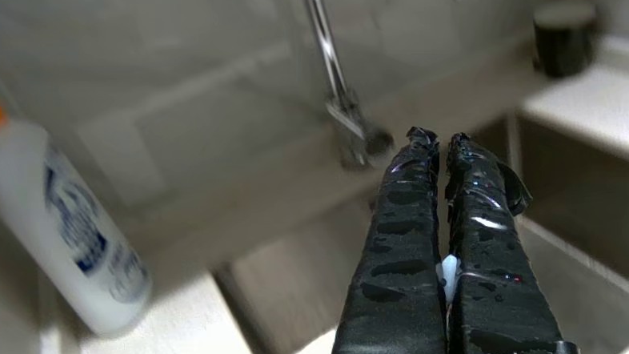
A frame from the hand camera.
Q1. How far is it from pixel (50, 149) over to pixel (562, 305), in cm?
A1. About 66.6 cm apart.

Q2. Estimate the camera's range to the white bottle. (Unit: cm)
A2. The white bottle sits about 56.1 cm away.

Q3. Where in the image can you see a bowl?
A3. I can't answer that: there isn't a bowl in the photo.

